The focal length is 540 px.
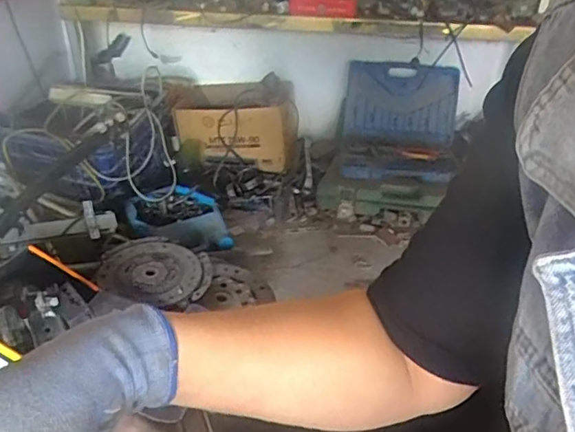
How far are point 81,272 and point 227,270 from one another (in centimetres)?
30.4

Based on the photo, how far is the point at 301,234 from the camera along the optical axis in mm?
1525

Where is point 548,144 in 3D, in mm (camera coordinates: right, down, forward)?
(112, -31, 231)

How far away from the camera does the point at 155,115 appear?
160.9 centimetres

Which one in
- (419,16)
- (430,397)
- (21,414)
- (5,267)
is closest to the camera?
(21,414)

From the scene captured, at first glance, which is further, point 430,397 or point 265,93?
point 265,93

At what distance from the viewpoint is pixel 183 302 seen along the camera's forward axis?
1021 millimetres

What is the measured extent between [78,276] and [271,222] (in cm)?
65.0

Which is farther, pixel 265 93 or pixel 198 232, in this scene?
pixel 265 93

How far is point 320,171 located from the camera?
67.95 inches

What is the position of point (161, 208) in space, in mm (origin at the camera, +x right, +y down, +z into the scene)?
(-328, -21, 1402)

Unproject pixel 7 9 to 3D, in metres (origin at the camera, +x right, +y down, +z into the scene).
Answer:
(-0.752, -0.556, 1.444)

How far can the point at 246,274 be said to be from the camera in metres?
1.239

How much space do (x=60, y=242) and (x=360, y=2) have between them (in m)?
1.053

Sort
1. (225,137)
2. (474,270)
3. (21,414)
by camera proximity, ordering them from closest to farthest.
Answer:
(21,414) → (474,270) → (225,137)

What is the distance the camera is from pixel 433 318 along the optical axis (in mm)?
338

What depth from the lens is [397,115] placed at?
181.9 cm

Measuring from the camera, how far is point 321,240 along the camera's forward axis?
149.7 cm

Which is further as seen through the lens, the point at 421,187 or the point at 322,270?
the point at 421,187

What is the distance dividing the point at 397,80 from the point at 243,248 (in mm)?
849

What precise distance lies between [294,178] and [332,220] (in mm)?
232

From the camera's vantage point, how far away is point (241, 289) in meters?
1.158

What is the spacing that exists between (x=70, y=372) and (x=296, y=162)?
5.178 feet
